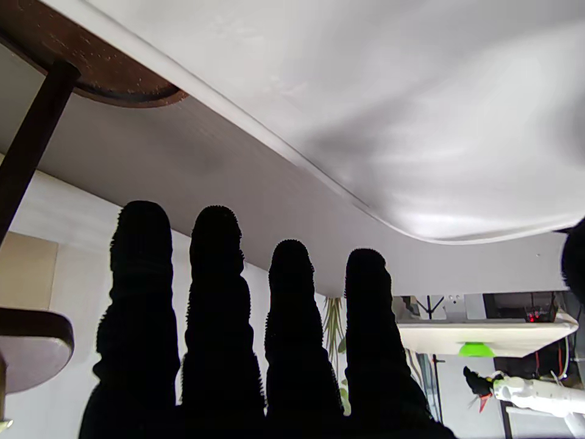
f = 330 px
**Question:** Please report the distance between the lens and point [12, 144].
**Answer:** Measured from the camera, point [12, 144] is 166 mm away.

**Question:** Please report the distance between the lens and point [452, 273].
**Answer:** From the lens, point [452, 273] is about 563 mm away.

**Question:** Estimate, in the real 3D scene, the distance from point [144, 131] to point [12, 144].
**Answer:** Point [144, 131] and point [12, 144] are 100 mm apart.

